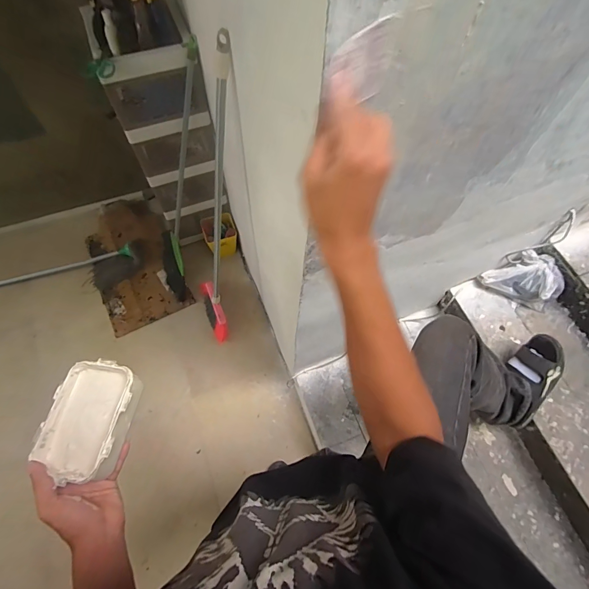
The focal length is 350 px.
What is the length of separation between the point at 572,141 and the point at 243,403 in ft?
4.416

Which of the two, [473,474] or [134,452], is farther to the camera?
[134,452]

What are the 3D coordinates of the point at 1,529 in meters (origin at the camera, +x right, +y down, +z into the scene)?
(-1.166, 0.930, 1.380)

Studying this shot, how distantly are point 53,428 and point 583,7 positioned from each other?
2.643ft

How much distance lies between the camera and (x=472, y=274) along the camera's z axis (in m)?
1.136

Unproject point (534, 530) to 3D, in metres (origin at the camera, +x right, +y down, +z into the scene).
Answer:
(0.681, 0.671, 1.030)

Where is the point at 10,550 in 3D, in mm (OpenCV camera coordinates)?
(-1103, 994, 1351)

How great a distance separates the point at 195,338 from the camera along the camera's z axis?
163.8 centimetres

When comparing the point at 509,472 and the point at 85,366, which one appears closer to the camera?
the point at 85,366

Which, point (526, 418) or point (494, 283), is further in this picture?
point (494, 283)

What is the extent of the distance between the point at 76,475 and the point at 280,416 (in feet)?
3.717

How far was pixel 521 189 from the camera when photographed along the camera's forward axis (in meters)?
0.750

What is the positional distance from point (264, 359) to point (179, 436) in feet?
1.516

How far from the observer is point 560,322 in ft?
3.760

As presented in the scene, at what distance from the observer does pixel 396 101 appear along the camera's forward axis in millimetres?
405

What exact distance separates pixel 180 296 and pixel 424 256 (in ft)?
3.947

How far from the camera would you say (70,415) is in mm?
462

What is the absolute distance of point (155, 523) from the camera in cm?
127.7

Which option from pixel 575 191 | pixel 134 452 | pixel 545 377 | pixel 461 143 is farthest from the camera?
pixel 134 452

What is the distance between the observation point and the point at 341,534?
31.5 cm

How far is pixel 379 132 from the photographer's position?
12.09 inches

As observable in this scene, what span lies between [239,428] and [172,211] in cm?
100.5

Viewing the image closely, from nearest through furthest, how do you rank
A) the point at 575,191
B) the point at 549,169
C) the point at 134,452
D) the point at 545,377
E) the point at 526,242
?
the point at 549,169 < the point at 575,191 < the point at 545,377 < the point at 526,242 < the point at 134,452
